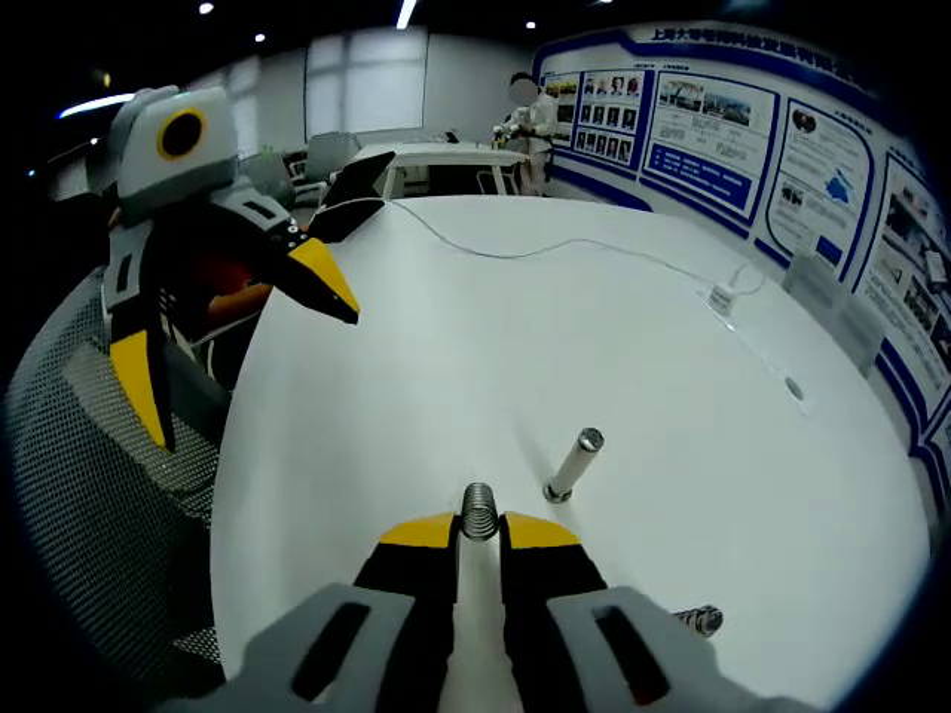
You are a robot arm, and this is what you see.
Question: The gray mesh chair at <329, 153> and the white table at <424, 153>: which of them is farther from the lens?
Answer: gray mesh chair

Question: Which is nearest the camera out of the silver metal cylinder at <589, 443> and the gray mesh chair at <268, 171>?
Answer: silver metal cylinder

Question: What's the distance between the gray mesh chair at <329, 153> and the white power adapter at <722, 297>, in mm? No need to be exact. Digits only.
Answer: 2891

